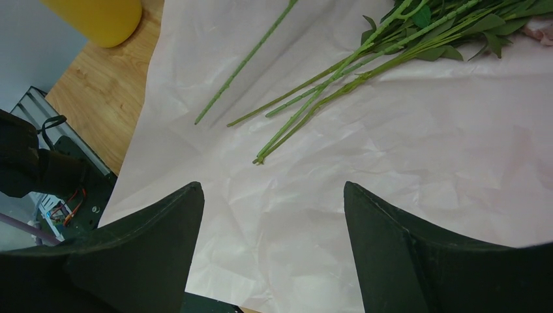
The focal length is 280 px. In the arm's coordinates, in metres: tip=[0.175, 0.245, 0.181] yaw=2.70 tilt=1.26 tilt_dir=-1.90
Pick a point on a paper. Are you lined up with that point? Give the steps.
Paper: pixel (436, 136)
Going straight down, the gripper lands at: (323, 225)
Offset right in the image ≈ 0.122 m
Offset up in the image ≈ 0.082 m
Image right, in the arm's axes = (cos(yaw), sin(yaw)) = (cos(2.70), sin(2.70)) = (-0.904, 0.427)
Image up, in the arm's axes = (-sin(yaw), cos(yaw)) = (-0.427, -0.904)
Move = offset right × image right + offset up × image up = 0.122 × (-0.904, 0.427) + 0.082 × (-0.427, -0.904) = (-0.145, -0.022) m
Target = tip + move = (0.175, 0.245) + (-0.145, -0.022) = (0.030, 0.223) m
Length of the move = √((-0.145)² + (-0.022)²) = 0.147 m
Lined up (within 0.02 m)? 0.147 ≥ 0.02, so no
